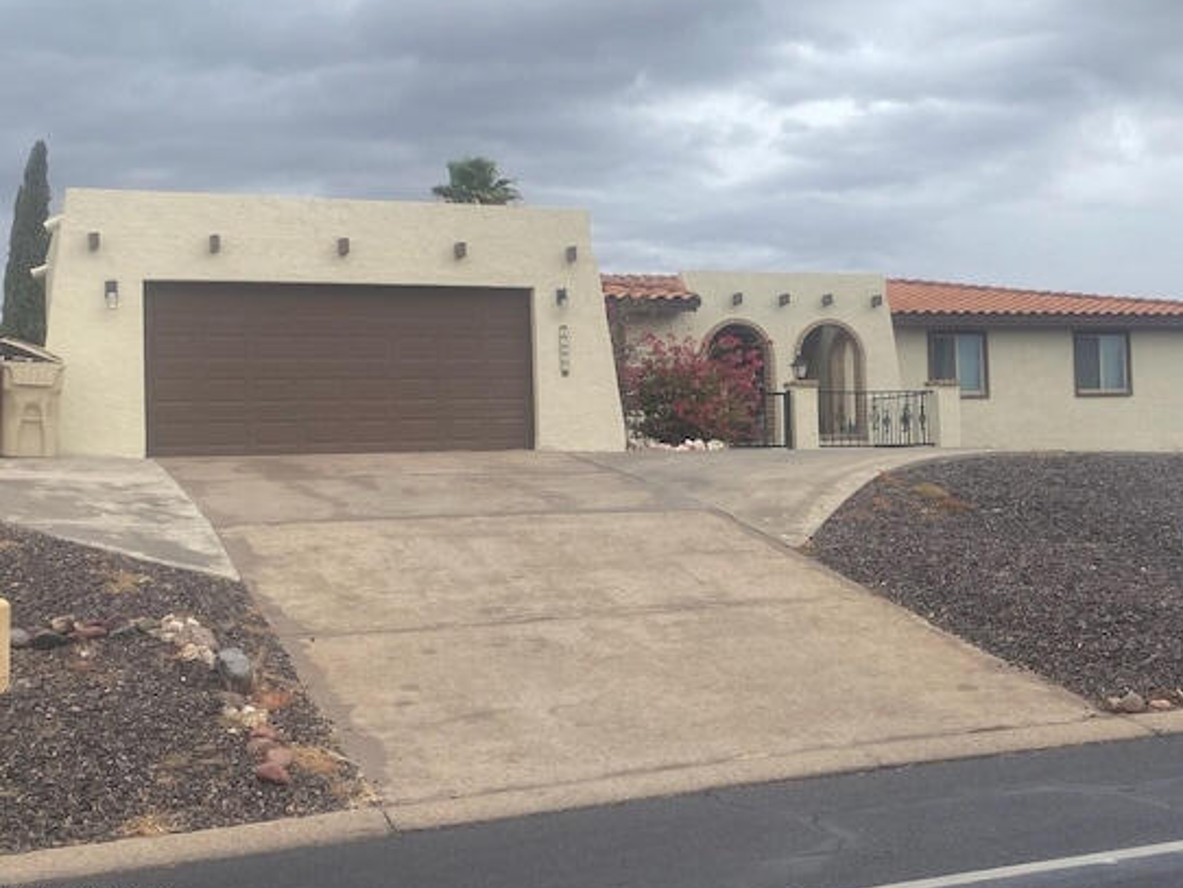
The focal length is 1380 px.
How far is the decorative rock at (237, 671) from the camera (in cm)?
794.5
